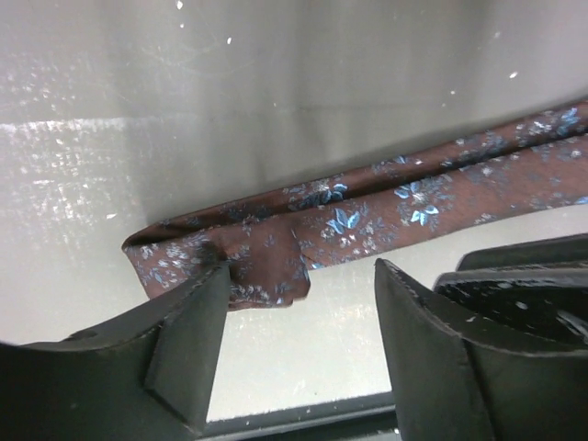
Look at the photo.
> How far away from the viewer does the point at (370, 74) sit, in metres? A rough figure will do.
The camera is 0.16 m from the point at (370, 74).
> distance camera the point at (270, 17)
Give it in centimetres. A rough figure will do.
Somewhere near 14 cm.
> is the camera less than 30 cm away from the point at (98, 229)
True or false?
true
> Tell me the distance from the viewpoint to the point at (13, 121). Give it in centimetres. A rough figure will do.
The point at (13, 121) sits about 14 cm away.
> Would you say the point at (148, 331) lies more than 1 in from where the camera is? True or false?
true
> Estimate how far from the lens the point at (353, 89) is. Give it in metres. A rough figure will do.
That's 0.16 m.
